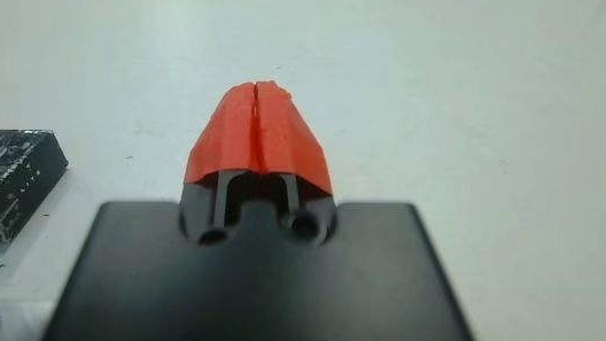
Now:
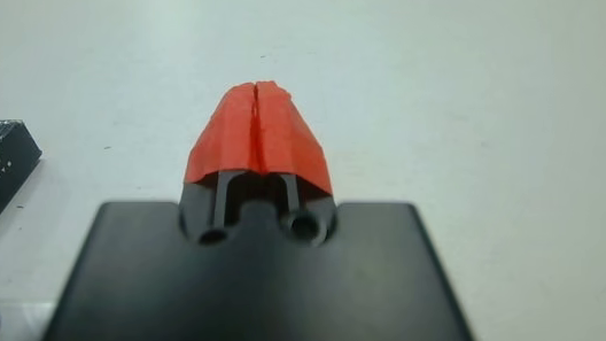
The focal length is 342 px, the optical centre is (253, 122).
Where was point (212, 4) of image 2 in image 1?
[226, 13]
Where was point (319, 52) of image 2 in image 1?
[333, 64]
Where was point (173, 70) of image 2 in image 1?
[190, 80]
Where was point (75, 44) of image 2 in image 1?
[92, 52]
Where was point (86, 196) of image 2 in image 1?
hidden
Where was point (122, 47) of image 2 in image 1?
[139, 56]
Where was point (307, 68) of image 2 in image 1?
[322, 80]
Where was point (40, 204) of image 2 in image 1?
[66, 212]
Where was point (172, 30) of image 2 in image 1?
[188, 39]
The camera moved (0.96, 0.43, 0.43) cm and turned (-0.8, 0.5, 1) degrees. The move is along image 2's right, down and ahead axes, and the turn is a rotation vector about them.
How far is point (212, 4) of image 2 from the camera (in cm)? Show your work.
Match in image 1: (226, 13)
Lens distortion: small
Corrected for the turn = (226, 13) rotated by (0.8, -0.5, -1) degrees = (221, 8)
Disparity in x = 221 - 212 = 9 px, too small to triangulate
Estimated depth ≈ 40.0 cm
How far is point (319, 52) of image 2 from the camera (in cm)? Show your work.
Match in image 1: (333, 64)
Lens distortion: small
Corrected for the turn = (333, 64) rotated by (0.8, -0.5, -1) degrees = (329, 58)
Disparity in x = 329 - 319 = 10 px
Pixels from centre = 329 - 253 = 76 px
Depth = (focal length * move right - pixels from centre * move ahead) / disparity = (342 * 0.96 - 76 * 0.43) / 10 = (328.32 - 32.68) / 10 = 295.64 / 10 = 29.6 cm
